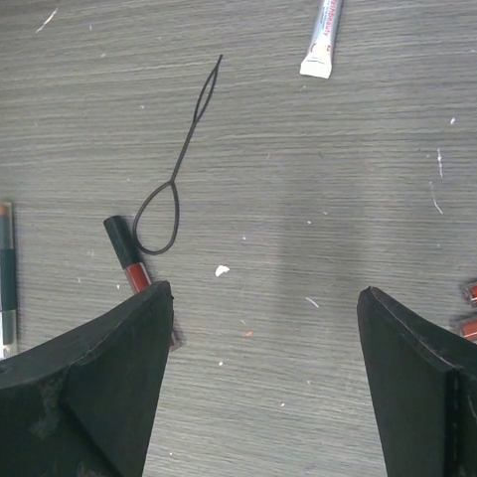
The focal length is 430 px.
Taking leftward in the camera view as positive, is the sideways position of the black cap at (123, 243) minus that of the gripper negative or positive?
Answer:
positive
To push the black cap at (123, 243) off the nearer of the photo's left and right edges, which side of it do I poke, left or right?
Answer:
right
